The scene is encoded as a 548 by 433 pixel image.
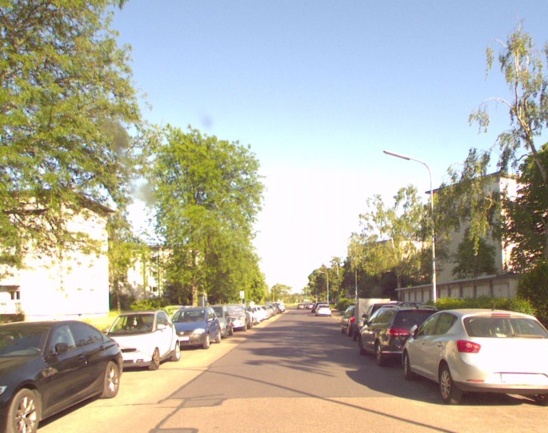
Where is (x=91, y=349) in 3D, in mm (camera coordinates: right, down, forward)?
(-2963, 2117, 7662)

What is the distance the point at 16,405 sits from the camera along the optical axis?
5485mm

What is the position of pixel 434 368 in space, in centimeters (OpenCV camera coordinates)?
(264, 246, 770)

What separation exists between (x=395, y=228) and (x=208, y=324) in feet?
132

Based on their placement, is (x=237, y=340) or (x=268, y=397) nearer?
(x=268, y=397)

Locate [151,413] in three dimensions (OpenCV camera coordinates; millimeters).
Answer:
(-1766, 2773, 6649)

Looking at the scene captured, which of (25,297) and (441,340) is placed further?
(25,297)

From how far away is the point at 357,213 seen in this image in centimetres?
5772

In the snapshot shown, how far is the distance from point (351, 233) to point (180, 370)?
52.0m

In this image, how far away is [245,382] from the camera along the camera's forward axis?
30.1 ft

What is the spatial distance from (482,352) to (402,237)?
163ft

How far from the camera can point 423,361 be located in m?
8.16

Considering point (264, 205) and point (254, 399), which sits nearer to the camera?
point (254, 399)

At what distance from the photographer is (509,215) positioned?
23.6m

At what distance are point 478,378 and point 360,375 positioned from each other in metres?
3.37

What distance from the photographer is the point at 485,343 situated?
22.1 feet

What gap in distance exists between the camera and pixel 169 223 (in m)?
53.5

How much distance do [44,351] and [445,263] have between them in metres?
64.4

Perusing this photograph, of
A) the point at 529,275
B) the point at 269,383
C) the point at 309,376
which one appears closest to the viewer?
the point at 269,383

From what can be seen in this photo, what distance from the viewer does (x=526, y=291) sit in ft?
53.7

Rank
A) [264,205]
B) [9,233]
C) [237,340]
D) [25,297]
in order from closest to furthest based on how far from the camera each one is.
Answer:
1. [9,233]
2. [237,340]
3. [25,297]
4. [264,205]

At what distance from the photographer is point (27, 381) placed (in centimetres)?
564

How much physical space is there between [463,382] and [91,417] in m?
5.39
